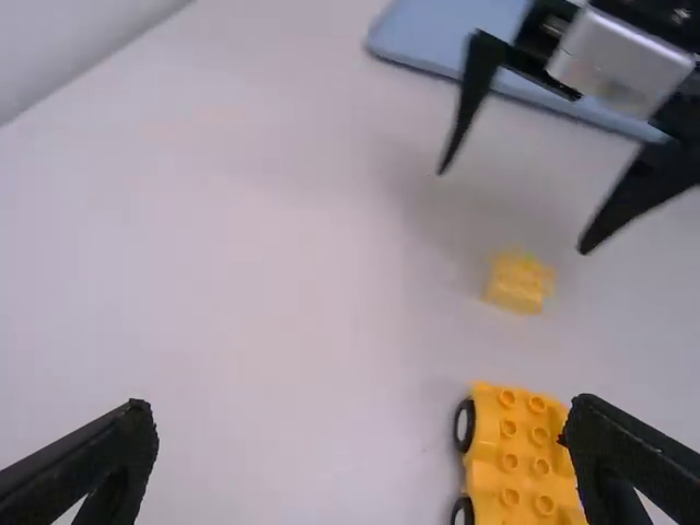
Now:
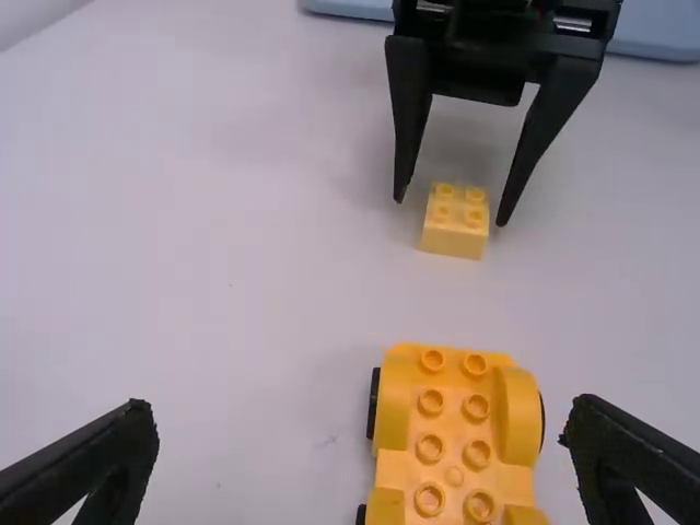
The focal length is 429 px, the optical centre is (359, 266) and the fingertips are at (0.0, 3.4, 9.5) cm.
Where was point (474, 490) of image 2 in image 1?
[539, 494]
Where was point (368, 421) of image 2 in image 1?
[453, 439]
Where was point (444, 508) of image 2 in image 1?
[519, 504]
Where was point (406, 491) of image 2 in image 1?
[494, 492]
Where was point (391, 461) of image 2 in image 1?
[482, 470]
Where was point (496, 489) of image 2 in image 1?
[553, 494]
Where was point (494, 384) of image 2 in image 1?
[550, 420]
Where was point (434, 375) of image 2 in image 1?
[509, 409]
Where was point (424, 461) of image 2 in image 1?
[505, 470]
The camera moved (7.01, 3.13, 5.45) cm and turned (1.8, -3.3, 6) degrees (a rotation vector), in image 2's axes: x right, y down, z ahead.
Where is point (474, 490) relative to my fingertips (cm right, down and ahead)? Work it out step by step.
Same point in image 1: (539, 494)
Lens distortion: small
With the camera's turn undone = (539, 494) rotated by (-1.8, 3.3, -6) degrees = (597, 496)
Shift in x = 597 − 474 = 123 px
Pixels from centre = 597 − 359 = 238 px
Depth = (focal length × move right − pixels from centre × move ahead) / shift = (429 × 7.01 − 238 × 5.45) / 123 = (3007.29 − 1297.1) / 123 = 1710.19 / 123 = 13.9 cm
Right of the camera ≈ 3.8 cm
Down from the camera ≈ 7.4 cm
Offset = (right, down, depth) − fingertips = (3.8, 7.4, 13.9) − (0.0, 3.4, 9.5) = (3.8, 4.0, 4.4) cm
If I closed now, would that point be between the fingertips? no
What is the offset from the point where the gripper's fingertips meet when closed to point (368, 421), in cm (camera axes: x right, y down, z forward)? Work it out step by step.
Same point in image 1: (453, 439)
Lens distortion: small
With the camera's turn undone = (453, 439) rotated by (-1.8, 3.3, -6) degrees = (500, 445)
Shift in x = 500 − 368 = 132 px
Pixels from centre = 500 − 359 = 141 px
Depth = (focal length × move right − pixels from centre × move ahead) / shift = (429 × 7.01 − 141 × 5.45) / 132 = (3007.29 − 768.45) / 132 = 2238.84 / 132 = 17.0 cm
Right of the camera = (x − centre x) × depth / focal length = (368 − 359) × 17.0 / 429 = 0.4 cm
Down from the camera = (y − centre y) × depth / focal length = (421 − 266) × 17.0 / 429 = 6.1 cm
Offset = (right, down, depth) − fingertips = (0.4, 6.1, 17.0) − (0.0, 3.4, 9.5) = (0.4, 2.7, 7.5) cm
If I closed now, would that point be between the fingertips? no
